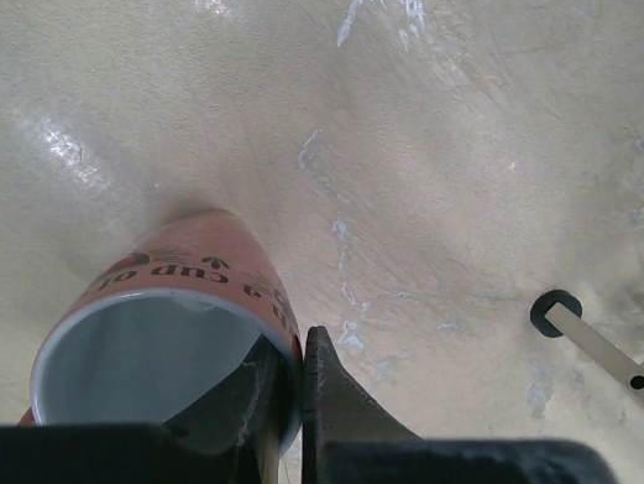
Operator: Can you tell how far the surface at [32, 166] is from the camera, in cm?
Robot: 18.1 cm
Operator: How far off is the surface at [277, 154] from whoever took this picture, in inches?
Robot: 7.5 in
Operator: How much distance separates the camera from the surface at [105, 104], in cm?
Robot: 17.6 cm
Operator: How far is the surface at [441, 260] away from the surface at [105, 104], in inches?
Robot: 6.0 in
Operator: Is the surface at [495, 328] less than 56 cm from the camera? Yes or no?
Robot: yes
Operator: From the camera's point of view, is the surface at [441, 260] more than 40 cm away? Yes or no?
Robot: no
